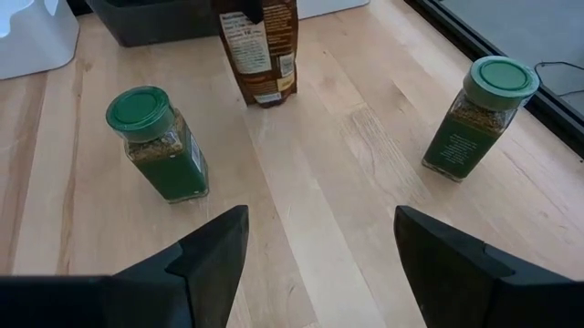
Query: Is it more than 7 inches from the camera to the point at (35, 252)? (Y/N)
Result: Y
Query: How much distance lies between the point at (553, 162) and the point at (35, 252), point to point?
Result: Approximately 19.5 inches.
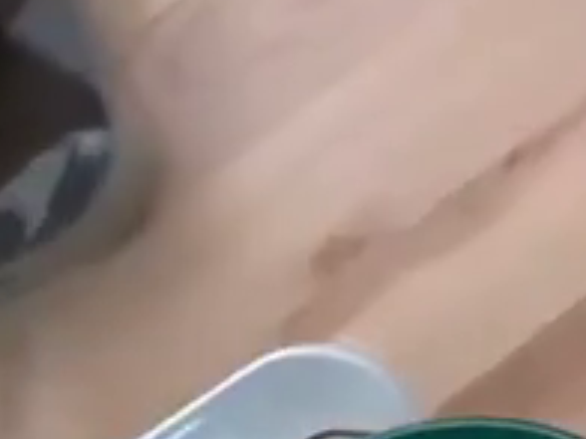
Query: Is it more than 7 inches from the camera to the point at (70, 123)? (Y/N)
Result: Y
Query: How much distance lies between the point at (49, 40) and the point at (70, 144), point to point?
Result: Approximately 1.2 inches.
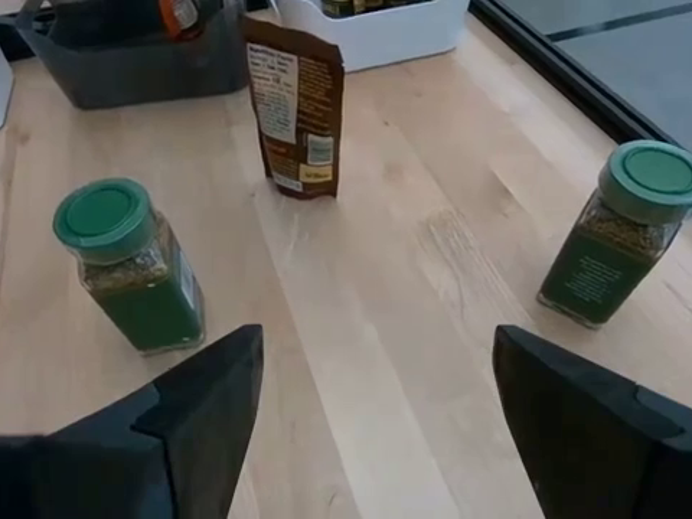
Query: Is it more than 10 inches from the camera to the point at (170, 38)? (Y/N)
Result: Y
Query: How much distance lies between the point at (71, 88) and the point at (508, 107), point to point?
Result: Approximately 15.7 inches.
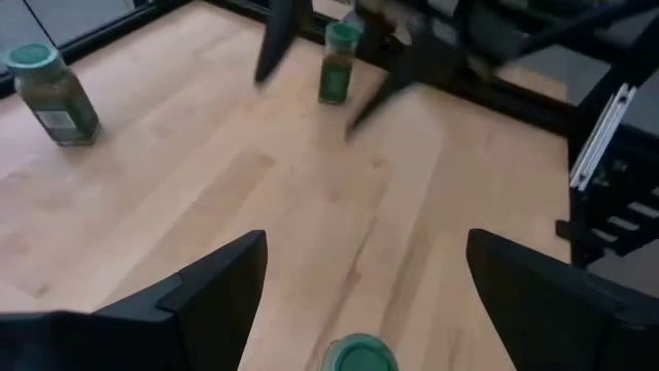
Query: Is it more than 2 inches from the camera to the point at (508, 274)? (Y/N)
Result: Y
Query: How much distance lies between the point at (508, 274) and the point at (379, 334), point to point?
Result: Approximately 10.1 inches.
